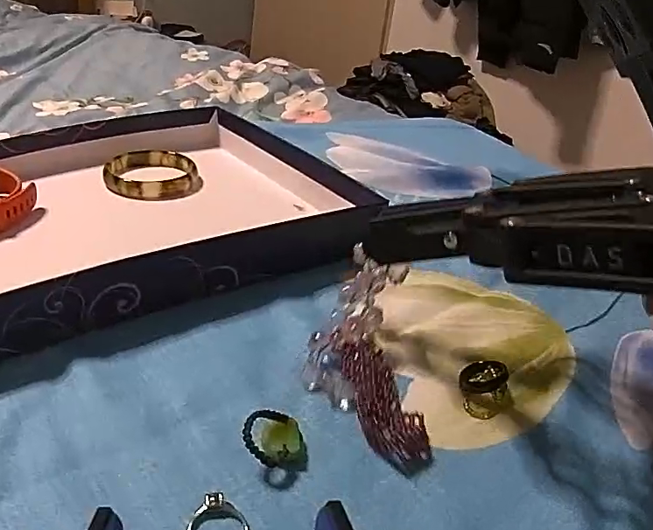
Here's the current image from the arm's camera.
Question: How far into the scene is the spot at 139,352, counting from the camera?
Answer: About 20.4 centimeters from the camera.

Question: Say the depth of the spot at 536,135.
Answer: Close to 169.0 centimeters.

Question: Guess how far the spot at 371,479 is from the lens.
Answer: Its depth is about 17.5 centimeters.

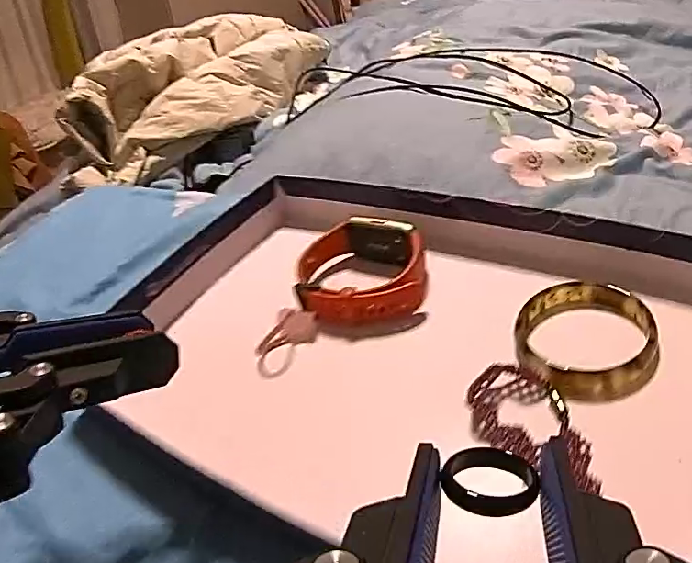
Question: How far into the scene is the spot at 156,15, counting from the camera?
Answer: About 231.4 centimeters from the camera.

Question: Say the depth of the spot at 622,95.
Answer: Close to 71.7 centimeters.

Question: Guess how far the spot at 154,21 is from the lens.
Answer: Its depth is about 234.2 centimeters.

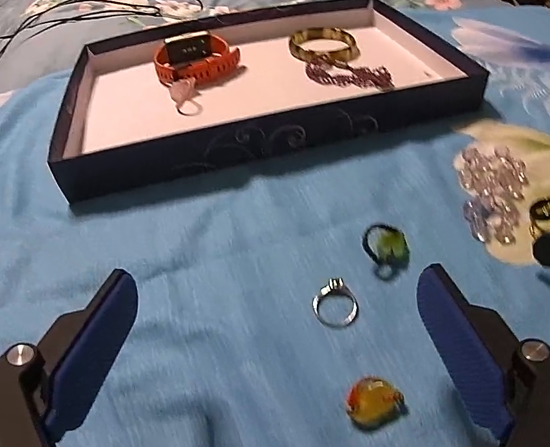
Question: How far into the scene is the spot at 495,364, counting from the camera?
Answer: About 6.9 centimeters from the camera.

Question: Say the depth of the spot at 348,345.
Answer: Close to 15.7 centimeters.

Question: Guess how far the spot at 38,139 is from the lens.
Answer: Its depth is about 26.5 centimeters.

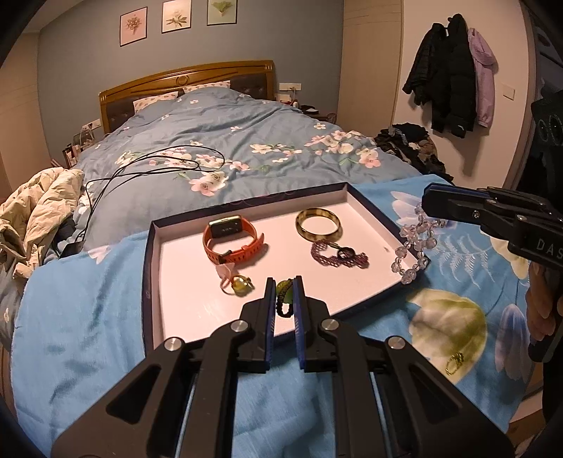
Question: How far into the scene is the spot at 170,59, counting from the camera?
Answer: About 140.5 centimeters from the camera.

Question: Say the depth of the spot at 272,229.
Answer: Close to 28.7 centimeters.

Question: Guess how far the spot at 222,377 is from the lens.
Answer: Its depth is about 5.2 centimeters.

